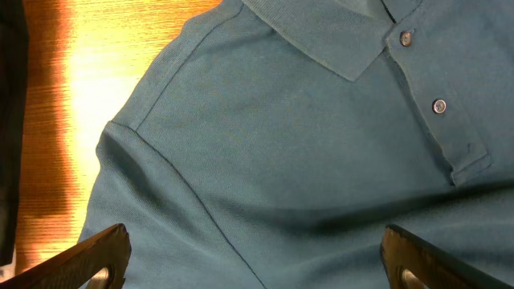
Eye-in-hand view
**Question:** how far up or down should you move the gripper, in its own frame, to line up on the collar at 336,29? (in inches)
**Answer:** Move the gripper 2.6 in up.

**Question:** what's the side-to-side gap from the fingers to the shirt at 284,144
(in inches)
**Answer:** About 0.8 in to the right, I think.

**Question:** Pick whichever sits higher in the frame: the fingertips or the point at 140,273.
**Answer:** In the frame, the fingertips appear higher than the point at 140,273.

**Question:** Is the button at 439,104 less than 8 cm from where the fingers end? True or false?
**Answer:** false

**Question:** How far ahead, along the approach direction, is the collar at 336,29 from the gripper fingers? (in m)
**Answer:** Approximately 0.130 m.

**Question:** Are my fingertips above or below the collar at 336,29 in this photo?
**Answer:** In the photo, the fingertips are below the collar at 336,29.

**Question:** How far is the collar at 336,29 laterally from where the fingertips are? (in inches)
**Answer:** 2.2 in to the right, approximately.

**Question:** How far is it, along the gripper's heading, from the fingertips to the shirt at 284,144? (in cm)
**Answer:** Still 10.8 cm.

